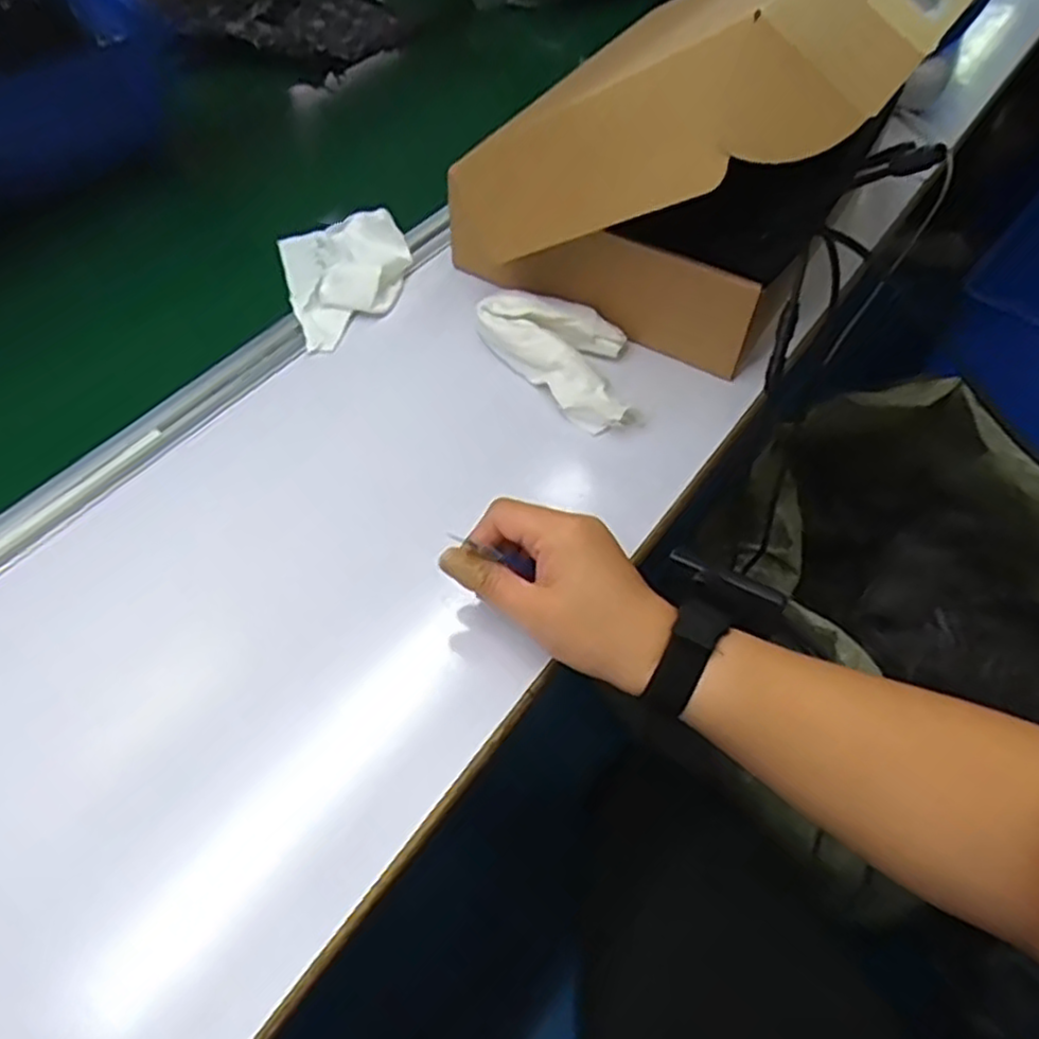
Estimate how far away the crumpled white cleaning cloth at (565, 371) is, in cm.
57.1
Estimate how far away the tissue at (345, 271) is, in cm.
63.4
